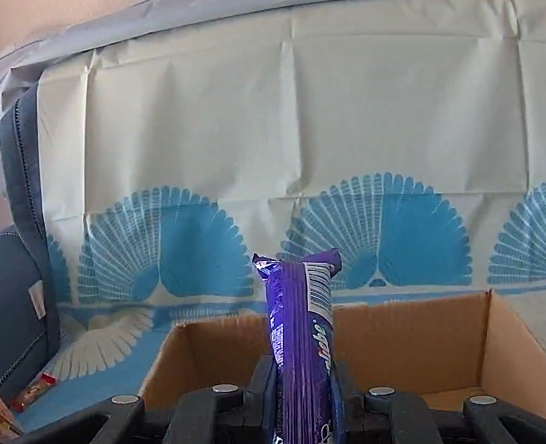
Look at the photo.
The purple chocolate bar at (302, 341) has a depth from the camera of 122 millimeters.
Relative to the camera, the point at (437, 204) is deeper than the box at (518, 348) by 285 millimeters.
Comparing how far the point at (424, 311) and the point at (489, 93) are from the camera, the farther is the point at (489, 93).
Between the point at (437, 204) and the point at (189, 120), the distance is 358 millimeters.
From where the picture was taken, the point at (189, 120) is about 626 millimeters away.
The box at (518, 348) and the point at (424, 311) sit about 86 millimeters from each other.
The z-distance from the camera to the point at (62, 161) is 647 millimeters.
